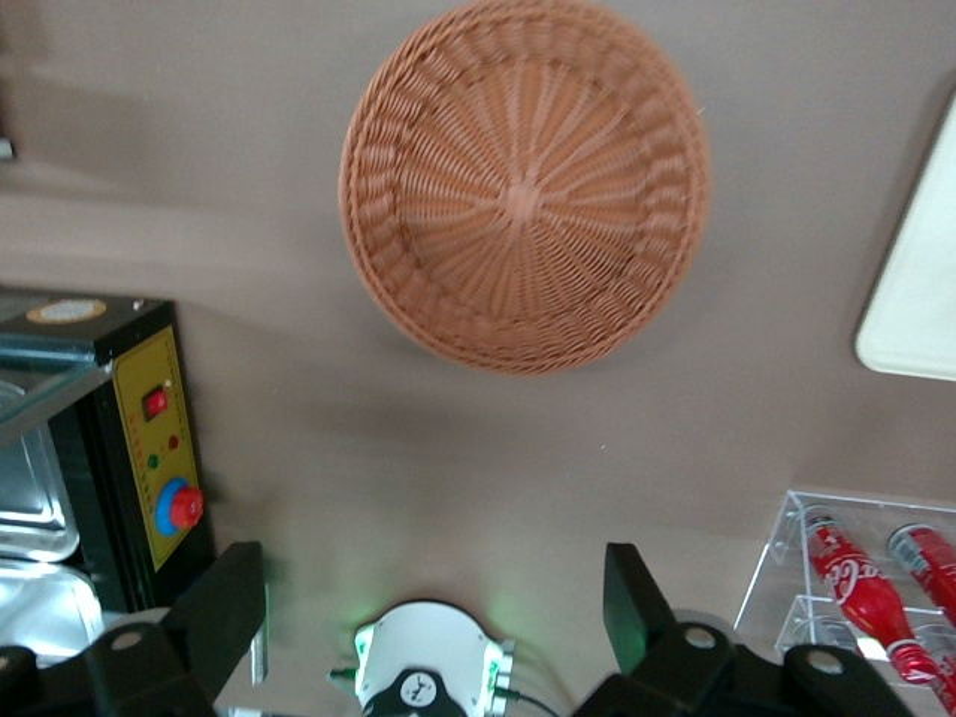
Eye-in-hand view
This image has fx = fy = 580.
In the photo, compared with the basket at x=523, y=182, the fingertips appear lower.
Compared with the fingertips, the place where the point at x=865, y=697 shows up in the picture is lower.
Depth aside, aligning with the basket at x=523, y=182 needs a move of 50 mm to the right and 151 mm up.
